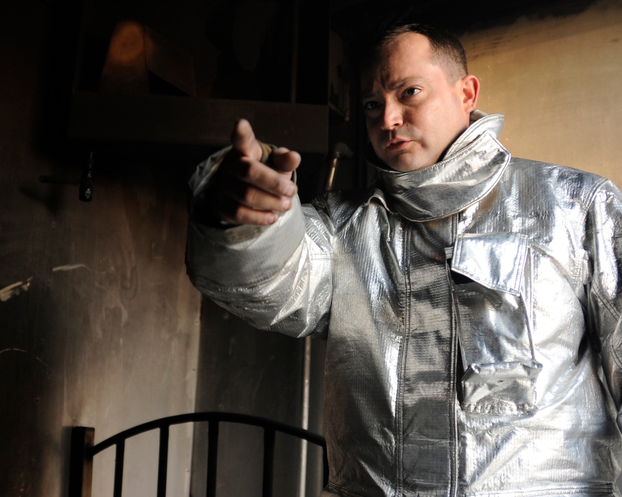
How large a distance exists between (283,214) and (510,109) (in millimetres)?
1570

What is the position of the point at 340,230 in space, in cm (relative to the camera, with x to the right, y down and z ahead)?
(5, -3, 131)

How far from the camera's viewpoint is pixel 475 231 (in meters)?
1.21

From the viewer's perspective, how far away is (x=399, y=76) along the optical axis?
1.36 m

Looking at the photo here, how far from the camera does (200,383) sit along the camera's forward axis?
110 inches

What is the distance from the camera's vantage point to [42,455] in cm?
220

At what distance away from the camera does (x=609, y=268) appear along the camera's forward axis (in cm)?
117

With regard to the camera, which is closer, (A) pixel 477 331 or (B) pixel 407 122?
(A) pixel 477 331

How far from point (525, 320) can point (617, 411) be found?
0.22 m

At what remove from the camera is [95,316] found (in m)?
2.45

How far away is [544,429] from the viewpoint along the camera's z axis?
1077 millimetres

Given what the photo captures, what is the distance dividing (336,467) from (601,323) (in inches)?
19.7

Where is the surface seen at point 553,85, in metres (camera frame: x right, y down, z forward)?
(0.77, -0.52, 2.34)

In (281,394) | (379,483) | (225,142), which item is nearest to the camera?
(379,483)

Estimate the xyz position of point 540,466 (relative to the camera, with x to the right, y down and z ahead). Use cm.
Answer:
(34, 33, 106)

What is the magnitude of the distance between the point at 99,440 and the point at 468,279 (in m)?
1.72

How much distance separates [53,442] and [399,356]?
1.54 meters

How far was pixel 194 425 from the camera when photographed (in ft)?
8.99

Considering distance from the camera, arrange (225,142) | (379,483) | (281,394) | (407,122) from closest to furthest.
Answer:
(379,483) → (407,122) → (225,142) → (281,394)

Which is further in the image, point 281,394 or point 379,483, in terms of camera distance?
point 281,394

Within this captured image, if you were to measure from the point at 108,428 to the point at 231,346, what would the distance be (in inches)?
22.7

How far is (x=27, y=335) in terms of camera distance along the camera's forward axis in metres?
2.23

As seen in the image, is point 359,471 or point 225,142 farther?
point 225,142
